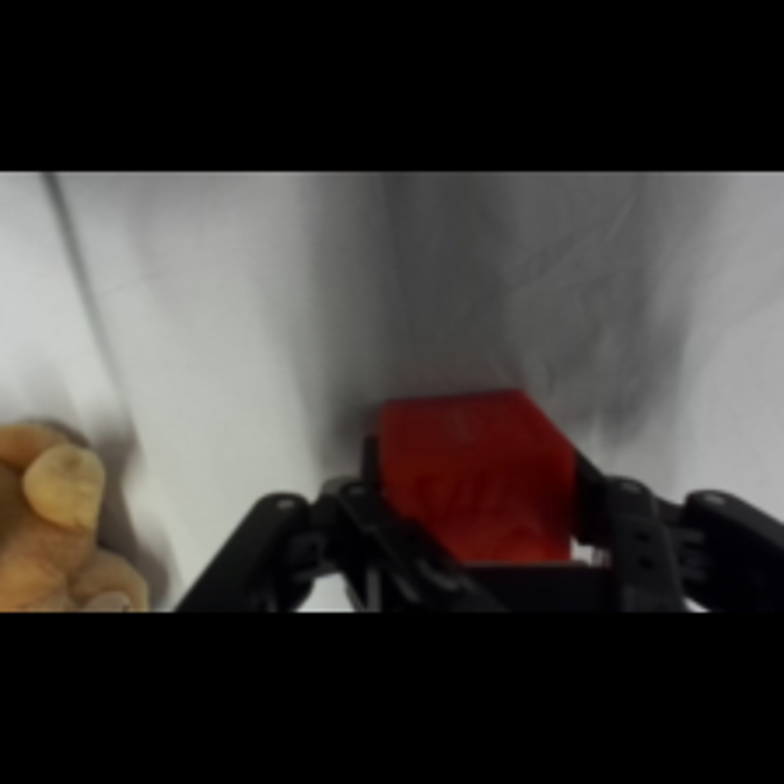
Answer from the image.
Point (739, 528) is 0.069 metres above the work surface.
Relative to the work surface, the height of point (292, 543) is 0.073 metres.
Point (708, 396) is 0.000 metres above the work surface.
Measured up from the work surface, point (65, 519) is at 0.030 metres.
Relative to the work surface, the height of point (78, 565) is 0.028 metres.
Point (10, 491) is 0.029 metres above the work surface.
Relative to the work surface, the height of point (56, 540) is 0.031 metres.
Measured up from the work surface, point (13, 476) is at 0.024 metres.
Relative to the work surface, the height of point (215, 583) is 0.092 metres.
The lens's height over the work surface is 0.157 metres.
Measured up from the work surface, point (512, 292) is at 0.000 metres.
